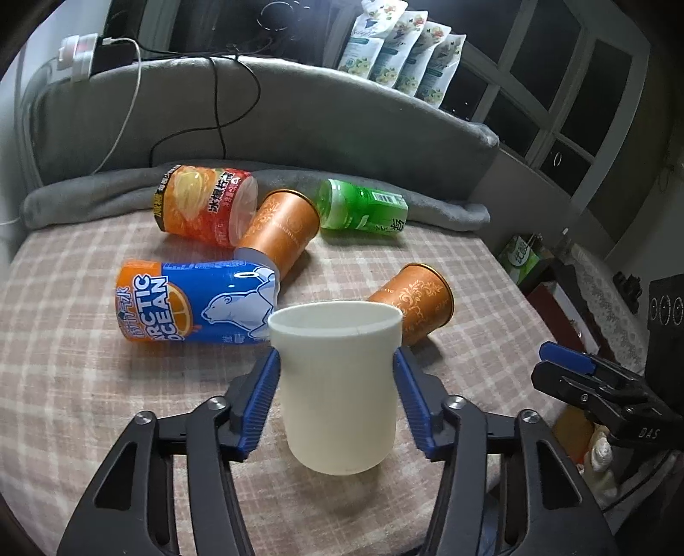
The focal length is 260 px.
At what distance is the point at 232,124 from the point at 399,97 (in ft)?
0.78

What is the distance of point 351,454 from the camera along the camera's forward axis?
11.8 cm

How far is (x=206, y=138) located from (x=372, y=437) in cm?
36.0

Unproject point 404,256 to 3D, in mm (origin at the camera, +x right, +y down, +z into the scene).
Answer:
(92, -39, 355)

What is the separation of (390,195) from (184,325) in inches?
11.73

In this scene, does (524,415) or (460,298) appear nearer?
(524,415)

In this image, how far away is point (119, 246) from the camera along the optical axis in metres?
0.22

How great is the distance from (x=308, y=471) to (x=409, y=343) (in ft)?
0.42

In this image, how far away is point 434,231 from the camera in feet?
1.43

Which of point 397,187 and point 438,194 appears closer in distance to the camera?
point 397,187

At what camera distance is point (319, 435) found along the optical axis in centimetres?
11.7

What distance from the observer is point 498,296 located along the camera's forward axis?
0.36 meters

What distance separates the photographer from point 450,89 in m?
0.96

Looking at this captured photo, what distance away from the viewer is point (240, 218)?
245 millimetres

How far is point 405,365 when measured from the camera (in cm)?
10.3

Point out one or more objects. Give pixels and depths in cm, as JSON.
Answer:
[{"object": "cream cup", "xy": [338, 385], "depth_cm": 10.9}, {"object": "green cup", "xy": [364, 209], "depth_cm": 31.7}, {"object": "orange-red cup", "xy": [205, 205], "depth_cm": 21.1}, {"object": "blue Arctic Ocean cup", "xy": [197, 299], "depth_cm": 15.5}]

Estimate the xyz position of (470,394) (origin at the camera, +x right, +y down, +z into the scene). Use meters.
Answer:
(0.134, 0.112, 0.226)

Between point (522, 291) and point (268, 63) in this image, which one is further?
point (522, 291)
